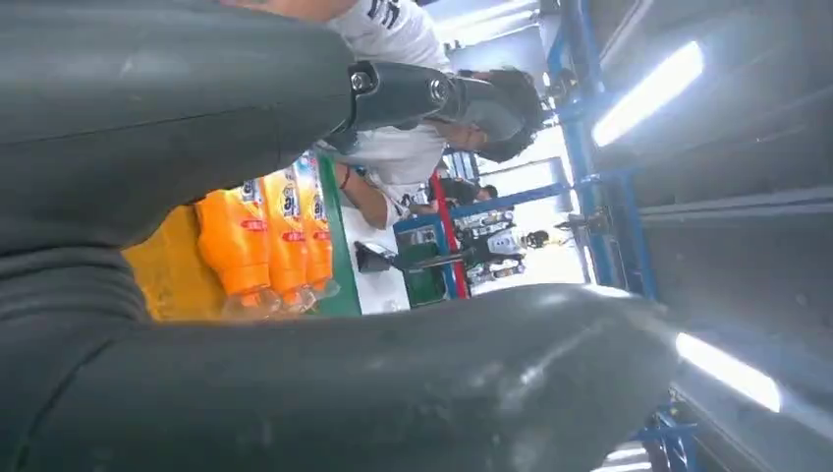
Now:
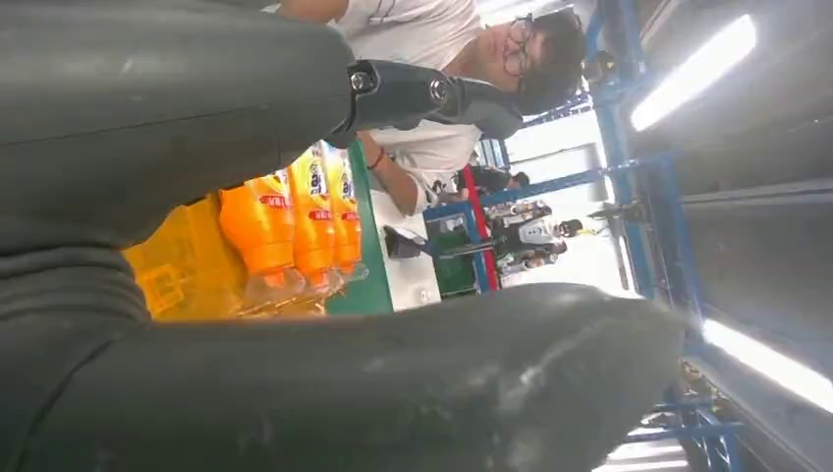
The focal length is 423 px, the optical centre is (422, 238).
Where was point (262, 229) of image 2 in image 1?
[240, 252]
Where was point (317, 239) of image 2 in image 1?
[291, 259]
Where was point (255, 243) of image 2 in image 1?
[234, 265]
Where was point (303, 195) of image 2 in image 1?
[277, 218]
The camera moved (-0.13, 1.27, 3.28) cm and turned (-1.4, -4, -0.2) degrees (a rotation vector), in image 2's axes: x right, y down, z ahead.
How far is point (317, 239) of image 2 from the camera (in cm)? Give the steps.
Match in image 1: (291, 259)
Lens distortion: small
Without the rotation = (291, 259) rotated by (1.4, 4, 0.2) degrees = (323, 248)
Shift in y = 248 - 239 = 9 px, too small to triangulate
Estimated depth ~ 51.8 cm
